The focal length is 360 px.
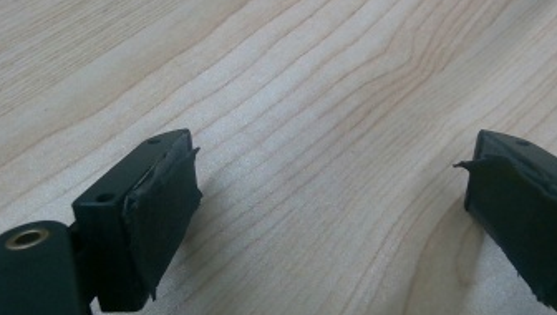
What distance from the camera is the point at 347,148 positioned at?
10.8cm

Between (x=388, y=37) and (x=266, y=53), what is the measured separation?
44 millimetres

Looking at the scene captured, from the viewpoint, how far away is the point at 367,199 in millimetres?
101

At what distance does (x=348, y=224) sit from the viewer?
98 millimetres

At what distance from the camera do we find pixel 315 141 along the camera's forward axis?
109 millimetres

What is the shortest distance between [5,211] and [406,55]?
0.132m

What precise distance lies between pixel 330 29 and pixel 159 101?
0.064 metres

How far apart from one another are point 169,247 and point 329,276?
4.1cm

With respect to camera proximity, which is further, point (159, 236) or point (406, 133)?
point (406, 133)

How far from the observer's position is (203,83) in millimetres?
121

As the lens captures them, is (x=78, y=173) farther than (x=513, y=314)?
Yes

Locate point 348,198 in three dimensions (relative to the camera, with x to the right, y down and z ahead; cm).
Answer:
(2.0, 1.2, 10.1)

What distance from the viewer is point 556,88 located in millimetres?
112

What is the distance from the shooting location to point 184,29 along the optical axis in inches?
5.18

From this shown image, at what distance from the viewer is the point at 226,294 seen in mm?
93

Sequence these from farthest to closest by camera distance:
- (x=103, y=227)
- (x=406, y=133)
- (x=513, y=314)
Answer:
(x=406, y=133)
(x=513, y=314)
(x=103, y=227)

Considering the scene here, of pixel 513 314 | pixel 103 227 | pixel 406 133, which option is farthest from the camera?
pixel 406 133

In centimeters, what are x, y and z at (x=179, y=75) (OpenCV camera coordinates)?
(-3.3, -2.8, 12.3)

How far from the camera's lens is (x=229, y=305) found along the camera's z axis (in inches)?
3.61

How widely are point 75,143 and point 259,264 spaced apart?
0.068 meters

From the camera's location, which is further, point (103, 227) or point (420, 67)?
point (420, 67)

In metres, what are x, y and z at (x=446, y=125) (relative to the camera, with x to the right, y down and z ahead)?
(0.053, -0.010, 0.109)
